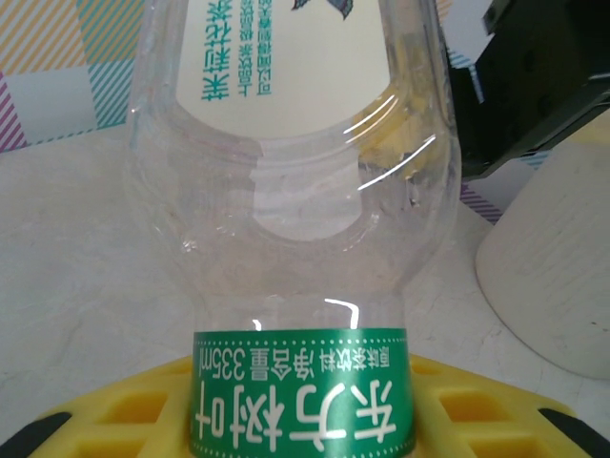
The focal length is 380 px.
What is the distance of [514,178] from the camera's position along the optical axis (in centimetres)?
59.1

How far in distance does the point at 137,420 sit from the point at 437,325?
395mm

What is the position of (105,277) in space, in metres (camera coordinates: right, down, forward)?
(-0.187, 0.045, 0.358)

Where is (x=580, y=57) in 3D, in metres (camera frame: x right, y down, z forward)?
(0.076, -0.047, 0.101)

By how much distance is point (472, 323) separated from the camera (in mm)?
427

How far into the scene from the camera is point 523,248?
0.406 m

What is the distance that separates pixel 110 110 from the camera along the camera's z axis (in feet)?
1.686

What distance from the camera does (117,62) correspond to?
0.479m

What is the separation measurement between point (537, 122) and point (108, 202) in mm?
419

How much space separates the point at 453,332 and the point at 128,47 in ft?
1.733

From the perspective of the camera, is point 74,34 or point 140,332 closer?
point 140,332

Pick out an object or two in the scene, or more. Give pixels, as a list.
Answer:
- green band [303,391]

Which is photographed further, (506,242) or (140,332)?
(506,242)

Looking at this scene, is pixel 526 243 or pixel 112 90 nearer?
pixel 526 243

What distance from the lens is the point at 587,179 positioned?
0.333m

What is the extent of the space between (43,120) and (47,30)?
0.108m

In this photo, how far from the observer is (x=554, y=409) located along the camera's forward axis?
0.063 m

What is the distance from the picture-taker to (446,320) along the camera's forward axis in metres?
0.422
